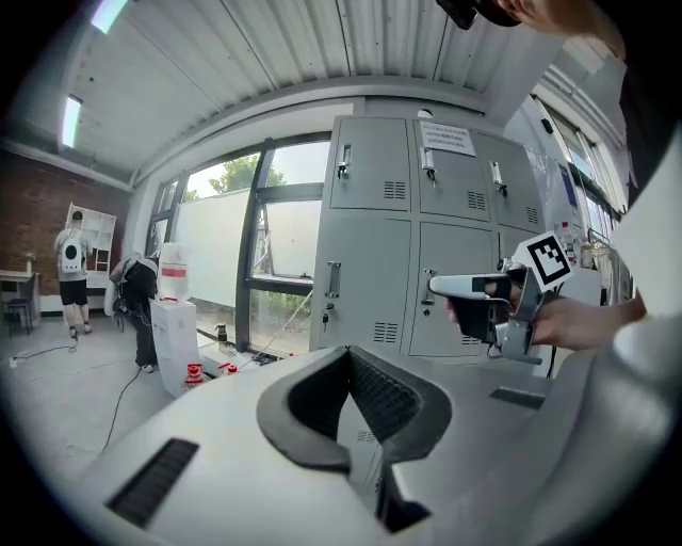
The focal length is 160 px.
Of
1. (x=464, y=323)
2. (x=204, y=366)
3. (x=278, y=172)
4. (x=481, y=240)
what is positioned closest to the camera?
(x=464, y=323)

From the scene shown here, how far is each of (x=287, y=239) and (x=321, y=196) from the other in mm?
521

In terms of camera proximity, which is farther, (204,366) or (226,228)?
(226,228)

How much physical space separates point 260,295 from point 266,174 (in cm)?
123.1

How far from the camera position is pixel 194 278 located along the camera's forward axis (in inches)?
62.57

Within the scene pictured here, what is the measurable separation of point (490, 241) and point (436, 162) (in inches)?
13.01

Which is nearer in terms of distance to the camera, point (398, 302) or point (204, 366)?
point (398, 302)

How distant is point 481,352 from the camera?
411mm

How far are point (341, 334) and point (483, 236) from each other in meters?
0.563

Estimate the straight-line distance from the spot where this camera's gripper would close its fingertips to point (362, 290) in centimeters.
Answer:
37.1

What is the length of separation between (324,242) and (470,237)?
473 millimetres

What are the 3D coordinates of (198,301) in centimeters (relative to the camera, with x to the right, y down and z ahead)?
(-177.3, 36.8, 157.8)

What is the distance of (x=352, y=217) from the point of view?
1.622 ft

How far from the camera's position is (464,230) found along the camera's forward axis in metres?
0.438

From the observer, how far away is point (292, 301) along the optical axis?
135.5 cm

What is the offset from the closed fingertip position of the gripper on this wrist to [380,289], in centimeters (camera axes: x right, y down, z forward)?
(10.6, 0.1, 36.0)

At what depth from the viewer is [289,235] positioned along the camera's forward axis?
1486 millimetres

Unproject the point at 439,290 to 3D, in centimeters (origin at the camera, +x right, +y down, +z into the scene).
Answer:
(12.6, 2.5, 19.0)

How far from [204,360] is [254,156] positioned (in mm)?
2158

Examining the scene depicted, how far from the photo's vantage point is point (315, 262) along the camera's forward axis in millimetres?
502

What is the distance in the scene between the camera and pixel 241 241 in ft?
4.392

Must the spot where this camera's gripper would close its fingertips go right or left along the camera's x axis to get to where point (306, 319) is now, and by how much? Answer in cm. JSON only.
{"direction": "left", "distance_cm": 32.2}

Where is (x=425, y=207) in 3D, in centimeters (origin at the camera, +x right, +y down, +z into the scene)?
(26.4, -20.4, 46.1)

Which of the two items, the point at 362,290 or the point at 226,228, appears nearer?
the point at 362,290

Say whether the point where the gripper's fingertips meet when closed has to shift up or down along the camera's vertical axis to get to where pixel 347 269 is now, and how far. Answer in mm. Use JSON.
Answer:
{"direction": "up", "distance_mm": 60}

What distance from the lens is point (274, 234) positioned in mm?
1511

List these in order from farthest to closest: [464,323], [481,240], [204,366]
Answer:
[204,366]
[481,240]
[464,323]
